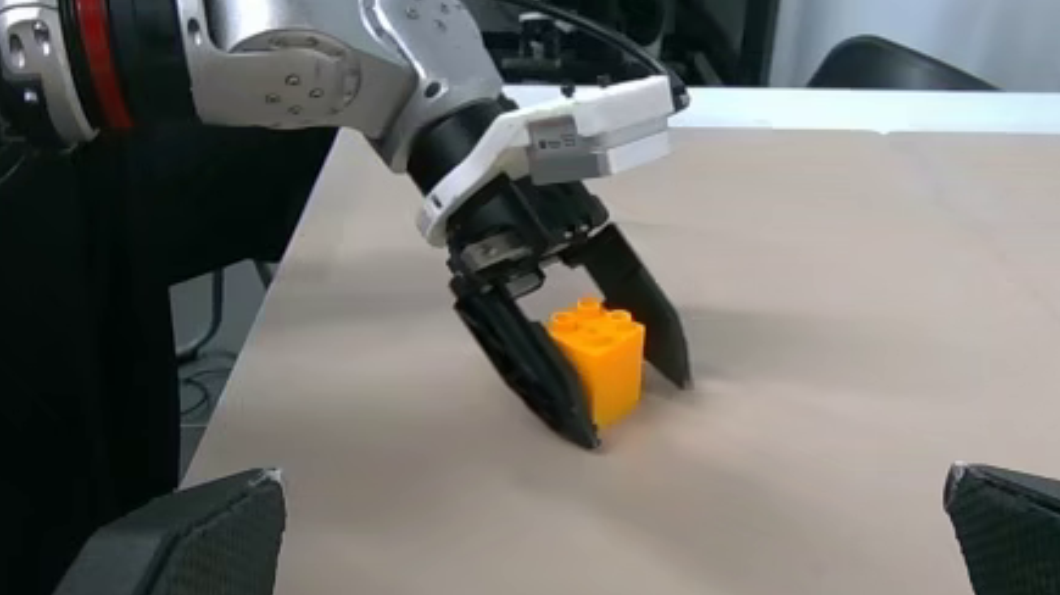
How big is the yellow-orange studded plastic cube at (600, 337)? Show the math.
Real size ≈ 4.6 cm
Edge pixels: (581, 300), (636, 407)
Size in pixels = √((636 − 581)² + (407 − 300)²) = 120 px
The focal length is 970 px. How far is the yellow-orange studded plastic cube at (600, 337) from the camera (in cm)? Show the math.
Depth = focal length × real size ÷ size in pixels = 970 × 4.6 ÷ 120 = 37.2 cm
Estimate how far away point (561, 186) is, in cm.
36.3
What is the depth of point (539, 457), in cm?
35.1
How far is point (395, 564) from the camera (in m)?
0.303
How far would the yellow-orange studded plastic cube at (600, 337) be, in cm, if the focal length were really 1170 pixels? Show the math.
Depth = focal length × real size ÷ size in pixels = 1170 × 4.6 ÷ 120 = 44.9 cm
